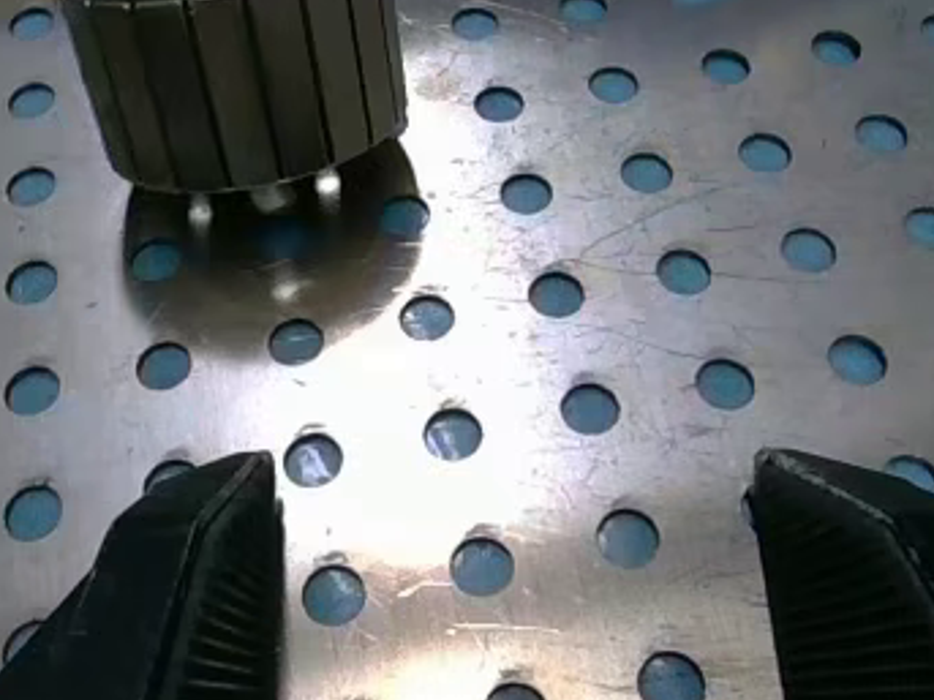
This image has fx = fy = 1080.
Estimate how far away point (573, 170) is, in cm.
13.8
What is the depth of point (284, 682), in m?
0.10
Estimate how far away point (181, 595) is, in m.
0.07
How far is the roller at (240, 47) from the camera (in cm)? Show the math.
True span ≈ 3.7 cm
Edges: (81, 70), (396, 25)
Apparent span = √((396 - 81)² + (70 - 25)²) = 318 px
Depth = focal length · true span / apparent span = 1080 · 3.7 / 318 = 12.6 cm
